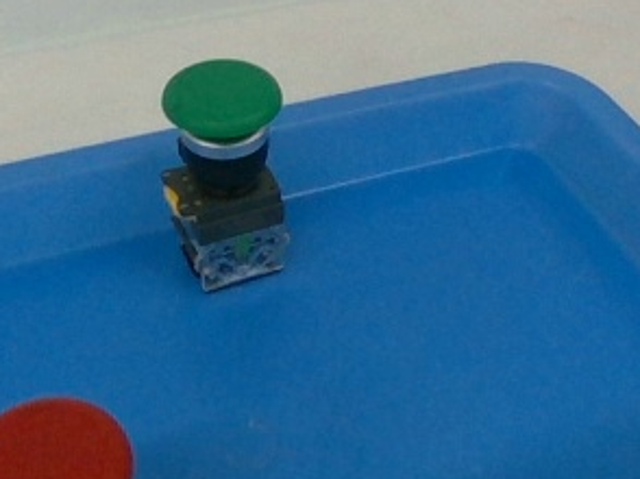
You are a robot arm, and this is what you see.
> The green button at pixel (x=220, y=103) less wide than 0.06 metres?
Yes
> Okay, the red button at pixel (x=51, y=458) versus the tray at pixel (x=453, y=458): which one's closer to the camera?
Closer: the red button
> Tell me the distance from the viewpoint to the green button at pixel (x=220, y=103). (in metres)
That's 0.273 metres.
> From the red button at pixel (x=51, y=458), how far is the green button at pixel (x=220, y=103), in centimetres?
My estimate is 13.3 centimetres.
